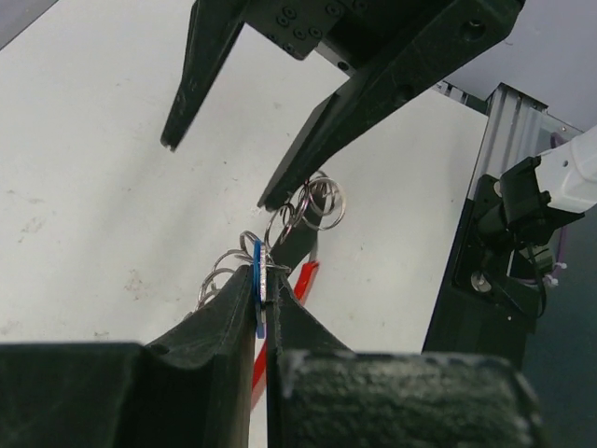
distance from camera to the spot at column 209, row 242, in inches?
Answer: 19.9in
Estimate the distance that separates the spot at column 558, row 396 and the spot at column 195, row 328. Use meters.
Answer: 0.597m
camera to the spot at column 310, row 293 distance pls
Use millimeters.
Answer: 507mm
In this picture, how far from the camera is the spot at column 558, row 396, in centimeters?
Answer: 52.5cm
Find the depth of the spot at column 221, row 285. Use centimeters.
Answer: 48.5cm
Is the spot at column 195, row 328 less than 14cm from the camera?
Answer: Yes
